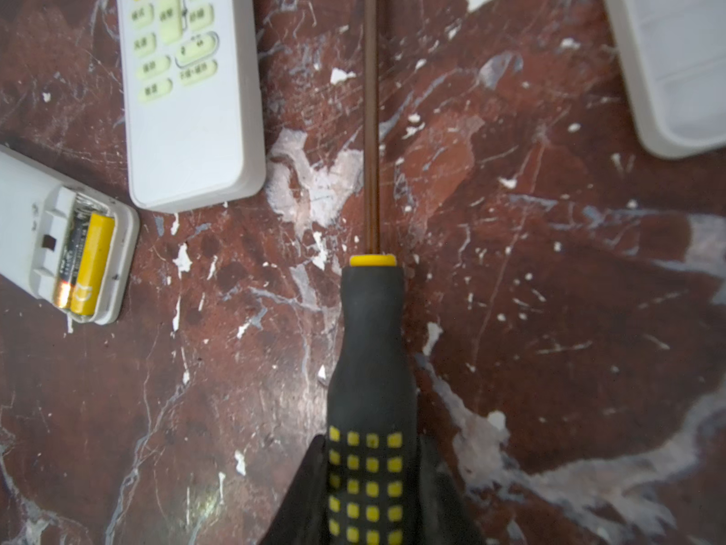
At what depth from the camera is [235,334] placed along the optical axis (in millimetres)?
124

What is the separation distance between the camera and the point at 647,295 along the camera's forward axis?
0.079 metres

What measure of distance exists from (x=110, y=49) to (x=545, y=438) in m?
0.235

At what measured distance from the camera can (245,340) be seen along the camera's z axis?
0.401 feet

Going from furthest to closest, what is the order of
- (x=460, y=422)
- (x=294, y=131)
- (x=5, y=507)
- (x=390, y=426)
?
(x=5, y=507), (x=294, y=131), (x=460, y=422), (x=390, y=426)

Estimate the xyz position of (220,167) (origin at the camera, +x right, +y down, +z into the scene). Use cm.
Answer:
(-4.8, -3.3, 10.4)

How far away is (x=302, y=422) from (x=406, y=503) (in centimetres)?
5.6

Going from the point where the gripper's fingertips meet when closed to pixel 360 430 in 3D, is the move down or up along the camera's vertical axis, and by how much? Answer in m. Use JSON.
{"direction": "up", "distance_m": 0.017}

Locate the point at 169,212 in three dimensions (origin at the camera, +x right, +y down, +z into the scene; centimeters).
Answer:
(-7.8, -2.3, 12.5)

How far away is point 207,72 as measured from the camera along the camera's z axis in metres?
0.106

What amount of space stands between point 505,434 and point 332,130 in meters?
0.108

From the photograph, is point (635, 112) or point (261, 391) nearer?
point (635, 112)

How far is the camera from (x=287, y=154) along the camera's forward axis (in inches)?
4.55

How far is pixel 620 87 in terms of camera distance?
3.19 inches

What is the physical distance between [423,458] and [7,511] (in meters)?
0.261

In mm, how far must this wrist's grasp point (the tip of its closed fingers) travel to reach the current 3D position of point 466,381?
37

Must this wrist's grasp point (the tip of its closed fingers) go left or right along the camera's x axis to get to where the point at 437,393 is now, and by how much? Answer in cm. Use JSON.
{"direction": "right", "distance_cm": 2.3}

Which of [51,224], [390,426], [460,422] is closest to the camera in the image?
[390,426]

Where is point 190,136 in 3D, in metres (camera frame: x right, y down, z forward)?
(-0.060, -0.045, 0.109)

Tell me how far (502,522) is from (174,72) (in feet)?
0.581

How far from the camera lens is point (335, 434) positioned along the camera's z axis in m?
0.073

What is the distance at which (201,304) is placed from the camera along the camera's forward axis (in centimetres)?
13.0

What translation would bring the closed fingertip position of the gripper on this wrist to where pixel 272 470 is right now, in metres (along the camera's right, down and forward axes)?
(-0.035, 0.020, 0.024)

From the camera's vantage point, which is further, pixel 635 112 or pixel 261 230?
pixel 261 230

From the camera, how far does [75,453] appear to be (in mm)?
159

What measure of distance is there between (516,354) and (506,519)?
0.046 meters
